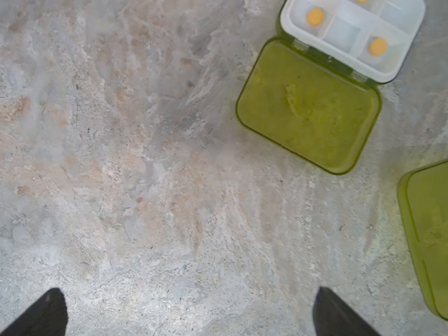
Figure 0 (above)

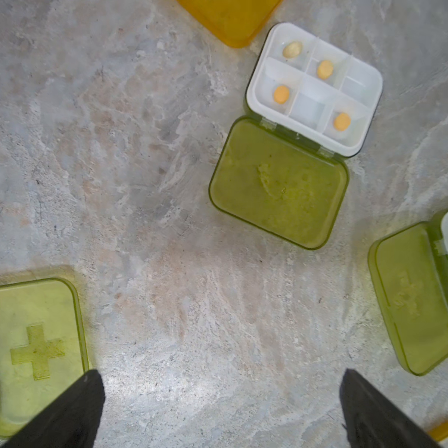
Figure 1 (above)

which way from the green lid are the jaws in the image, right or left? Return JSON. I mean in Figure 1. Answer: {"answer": "left"}
